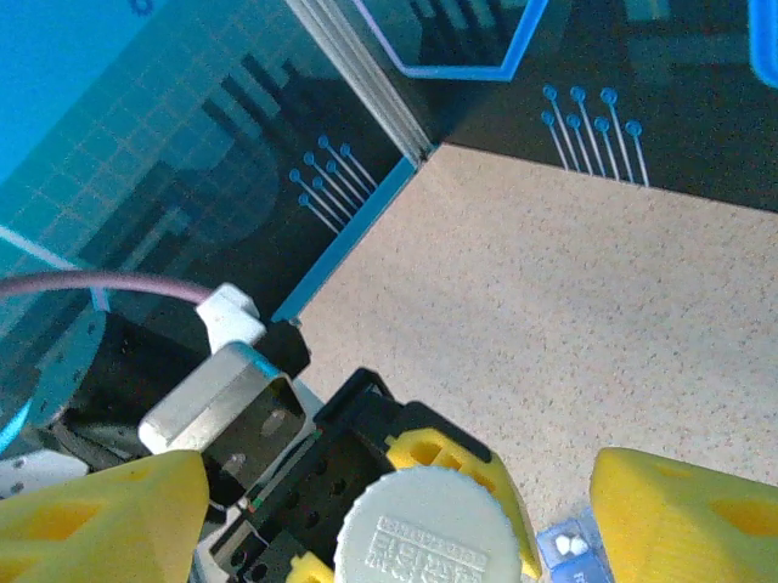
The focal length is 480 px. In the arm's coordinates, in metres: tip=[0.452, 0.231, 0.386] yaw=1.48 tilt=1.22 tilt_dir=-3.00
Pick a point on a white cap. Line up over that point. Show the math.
White cap: pixel (426, 528)
Going straight down, the gripper lands at: (448, 501)
Gap right in the image: about -0.006 m
Gap up in the image: about -0.005 m
Image right, in the arm's axes = (cos(yaw), sin(yaw)) = (cos(1.48), sin(1.48)) = (0.091, 0.996)
Image up, in the arm's axes = (-sin(yaw), cos(yaw)) = (-0.996, 0.091)
Move = gap right * image right + gap up * image up = -0.006 * (0.091, 0.996) + (-0.005) * (-0.996, 0.091) = (0.004, -0.006) m
New position = tip + move = (0.452, 0.231) + (0.004, -0.006) = (0.456, 0.225) m
Distance to move = sqrt(0.004^2 + (-0.006)^2) = 0.007 m
Lined up to begin with (within 0.02 m)? 0.007 < 0.02, so yes
